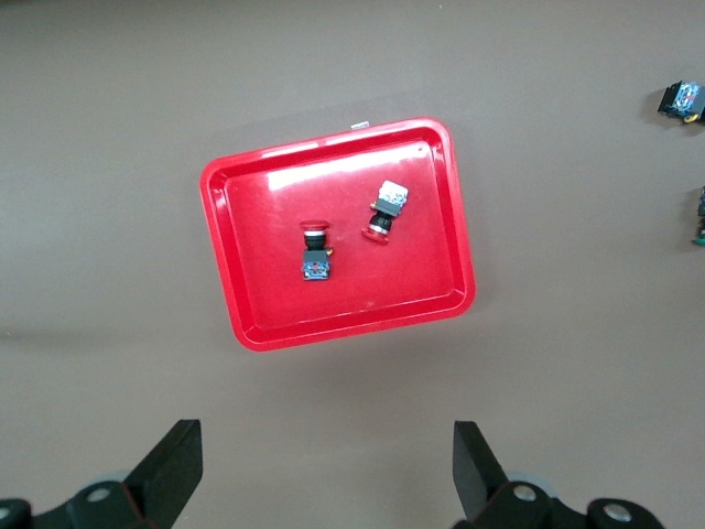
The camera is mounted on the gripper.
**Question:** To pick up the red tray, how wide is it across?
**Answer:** around 33.6 centimeters

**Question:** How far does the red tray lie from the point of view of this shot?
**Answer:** around 60.7 centimeters

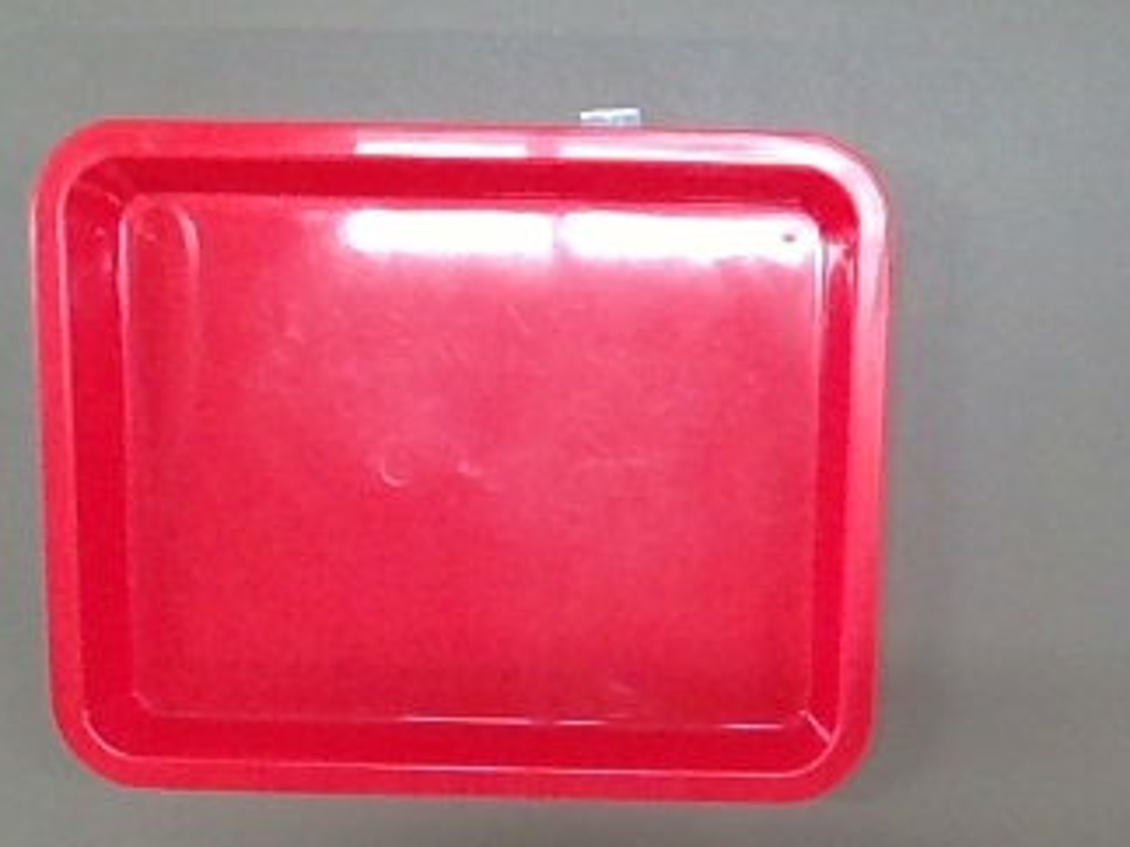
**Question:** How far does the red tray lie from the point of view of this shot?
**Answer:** around 57.1 centimeters

